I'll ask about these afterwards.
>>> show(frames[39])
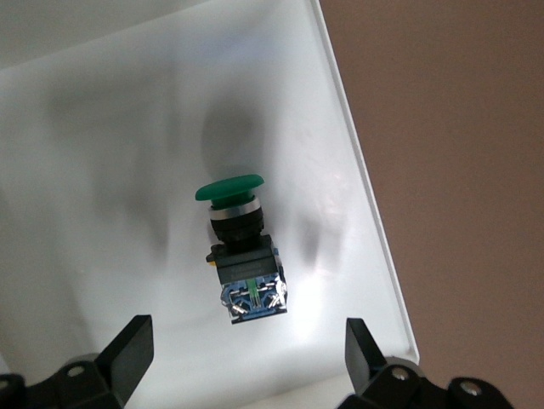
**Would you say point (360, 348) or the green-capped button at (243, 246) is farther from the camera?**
Farther: the green-capped button at (243, 246)

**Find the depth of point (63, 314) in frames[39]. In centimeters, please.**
About 21.5 centimeters.

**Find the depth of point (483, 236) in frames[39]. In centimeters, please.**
28.7 centimeters, roughly.

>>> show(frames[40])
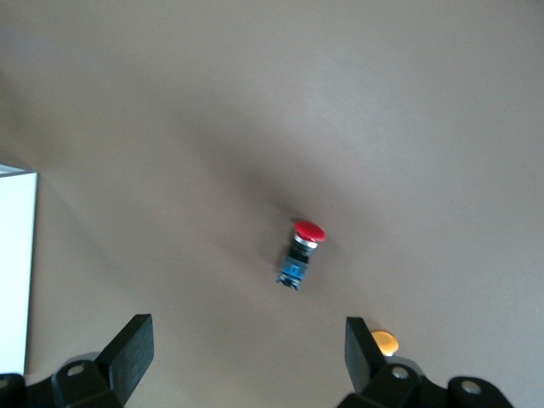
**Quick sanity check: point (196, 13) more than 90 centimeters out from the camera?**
No.

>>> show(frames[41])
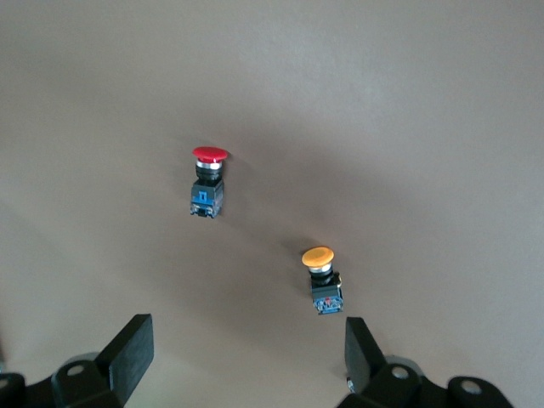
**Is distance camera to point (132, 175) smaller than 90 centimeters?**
Yes.

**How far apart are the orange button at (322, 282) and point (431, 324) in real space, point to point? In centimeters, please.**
16.6 centimeters or so.

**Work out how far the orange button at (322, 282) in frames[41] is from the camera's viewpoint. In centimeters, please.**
I'd estimate 40.0 centimeters.

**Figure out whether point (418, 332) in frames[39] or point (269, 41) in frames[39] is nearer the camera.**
Going with point (269, 41) in frames[39].

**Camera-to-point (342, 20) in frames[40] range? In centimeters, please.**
Estimated at 36.0 centimeters.

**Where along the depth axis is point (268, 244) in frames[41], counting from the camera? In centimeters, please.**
Its depth is about 42.4 centimeters.

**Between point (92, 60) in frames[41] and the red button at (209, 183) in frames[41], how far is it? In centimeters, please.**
I'd say 19.9 centimeters.

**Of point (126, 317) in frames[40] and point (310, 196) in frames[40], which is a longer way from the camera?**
Point (126, 317) in frames[40] sits farther back.

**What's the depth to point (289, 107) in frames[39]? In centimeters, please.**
The camera is 20.3 centimeters from point (289, 107) in frames[39].

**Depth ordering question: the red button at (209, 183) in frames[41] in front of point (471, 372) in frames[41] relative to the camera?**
Yes.

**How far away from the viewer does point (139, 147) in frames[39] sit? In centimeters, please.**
That's 20.3 centimeters.

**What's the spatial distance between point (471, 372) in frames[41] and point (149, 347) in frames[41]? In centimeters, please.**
Looks like 47.6 centimeters.

